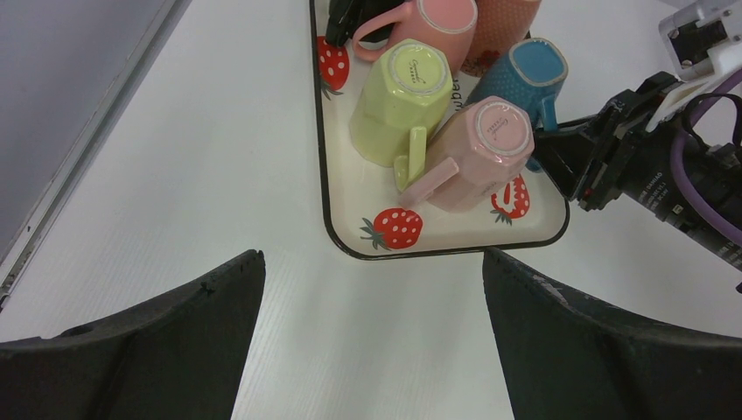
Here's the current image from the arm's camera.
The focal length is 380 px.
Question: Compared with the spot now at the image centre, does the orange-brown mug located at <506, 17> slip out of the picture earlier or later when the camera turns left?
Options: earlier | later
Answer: earlier

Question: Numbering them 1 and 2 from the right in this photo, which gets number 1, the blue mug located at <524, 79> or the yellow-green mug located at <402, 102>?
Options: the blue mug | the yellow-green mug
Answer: the blue mug

